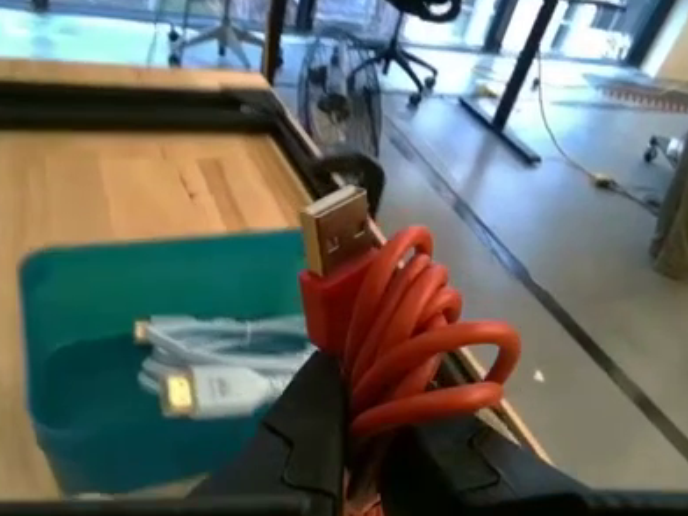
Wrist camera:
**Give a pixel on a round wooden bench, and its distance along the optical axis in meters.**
No round wooden bench visible.

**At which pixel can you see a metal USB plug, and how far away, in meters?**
(x=339, y=232), 0.10 m

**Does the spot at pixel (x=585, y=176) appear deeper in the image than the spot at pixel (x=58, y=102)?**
Yes.

